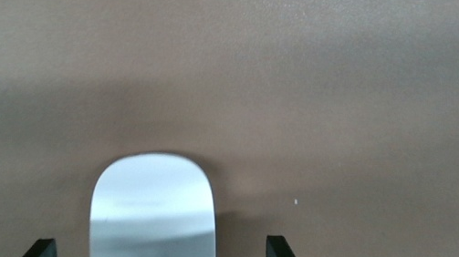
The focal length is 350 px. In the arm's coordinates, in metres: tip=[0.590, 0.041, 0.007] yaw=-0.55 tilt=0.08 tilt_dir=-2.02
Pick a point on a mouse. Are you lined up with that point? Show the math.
Mouse: at (152, 240)
Going straight down, the gripper lands at: (163, 244)
Gap right in the picture: about -0.003 m
Gap up in the picture: about 0.004 m
Picture right, in the arm's axes = (cos(yaw), sin(yaw)) = (cos(-0.55), sin(-0.55)) = (0.853, -0.523)
Picture up, in the arm's axes = (-sin(yaw), cos(yaw)) = (0.523, 0.853)
Move = gap right * picture right + gap up * picture up = -0.003 * (0.853, -0.523) + 0.004 * (0.523, 0.853) = (0.000, 0.005) m
New position = tip + move = (0.590, 0.041) + (0.000, 0.005) = (0.590, 0.046) m
Distance to move = sqrt(0.000^2 + 0.005^2) = 0.005 m
Lined up (within 0.02 m)? 0.005 < 0.02, so yes
